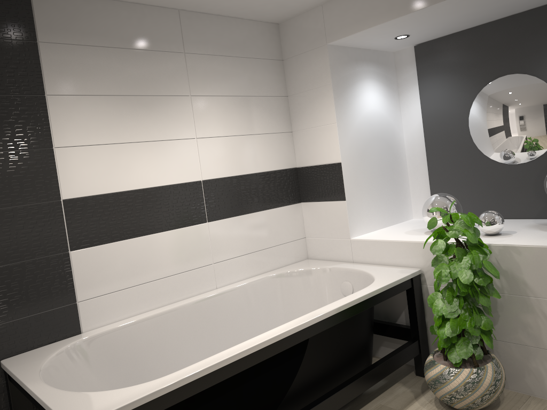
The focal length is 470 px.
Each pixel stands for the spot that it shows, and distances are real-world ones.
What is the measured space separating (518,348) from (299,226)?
1695mm

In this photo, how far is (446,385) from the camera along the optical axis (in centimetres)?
247

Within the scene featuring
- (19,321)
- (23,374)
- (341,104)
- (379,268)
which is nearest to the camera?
(23,374)

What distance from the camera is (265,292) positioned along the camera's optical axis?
331 centimetres

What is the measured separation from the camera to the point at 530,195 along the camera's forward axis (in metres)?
3.26

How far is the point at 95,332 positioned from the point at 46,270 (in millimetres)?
422

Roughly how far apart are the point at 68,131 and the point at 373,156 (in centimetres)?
217

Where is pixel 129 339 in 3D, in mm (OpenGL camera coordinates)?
(-802, -838, -2637)

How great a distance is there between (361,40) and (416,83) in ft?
2.30

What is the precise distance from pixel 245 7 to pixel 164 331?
2155mm

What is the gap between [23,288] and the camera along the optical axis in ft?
7.81

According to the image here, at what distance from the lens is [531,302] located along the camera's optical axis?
2550 mm

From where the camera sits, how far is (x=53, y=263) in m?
2.48

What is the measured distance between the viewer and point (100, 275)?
264 centimetres

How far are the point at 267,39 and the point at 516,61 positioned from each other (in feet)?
5.75

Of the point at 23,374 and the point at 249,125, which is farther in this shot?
the point at 249,125

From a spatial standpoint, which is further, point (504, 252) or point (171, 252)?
point (171, 252)

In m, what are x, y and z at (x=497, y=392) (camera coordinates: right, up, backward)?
(1.15, -1.04, -2.43)

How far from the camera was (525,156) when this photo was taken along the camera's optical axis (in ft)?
10.6

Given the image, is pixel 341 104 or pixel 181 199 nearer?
pixel 181 199

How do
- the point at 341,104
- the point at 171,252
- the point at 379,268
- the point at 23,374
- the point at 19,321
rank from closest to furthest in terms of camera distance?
the point at 23,374 < the point at 19,321 < the point at 171,252 < the point at 379,268 < the point at 341,104

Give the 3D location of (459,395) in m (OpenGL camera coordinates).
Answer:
(0.96, -1.06, -2.43)

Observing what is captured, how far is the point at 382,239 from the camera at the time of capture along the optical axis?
3234 mm
